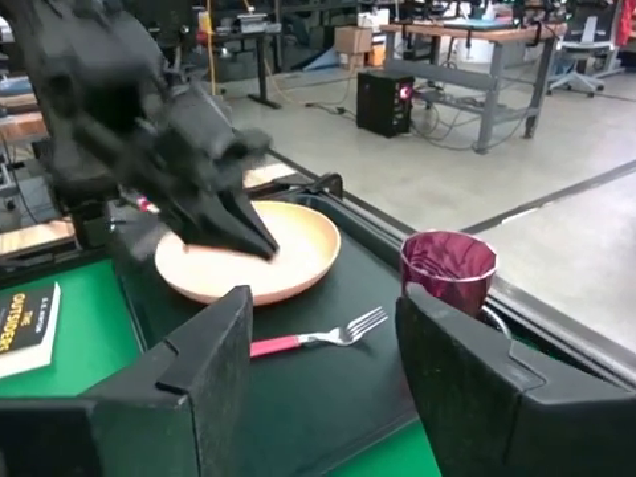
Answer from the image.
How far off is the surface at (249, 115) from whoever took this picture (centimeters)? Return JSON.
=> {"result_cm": 451.1}
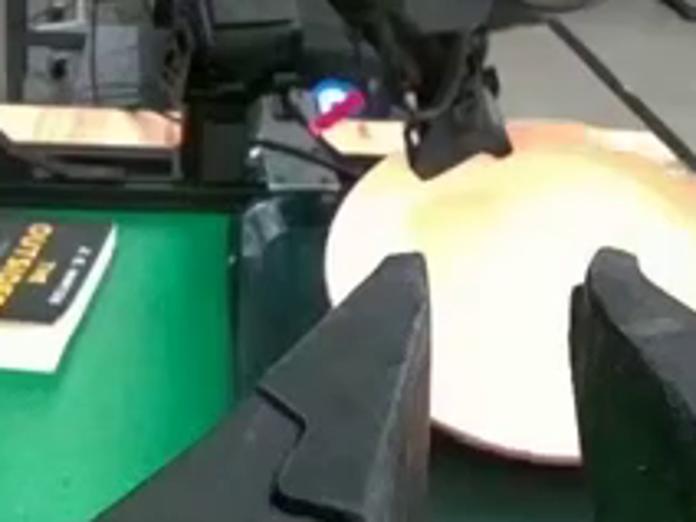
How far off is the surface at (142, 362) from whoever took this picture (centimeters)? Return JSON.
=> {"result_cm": 60.3}
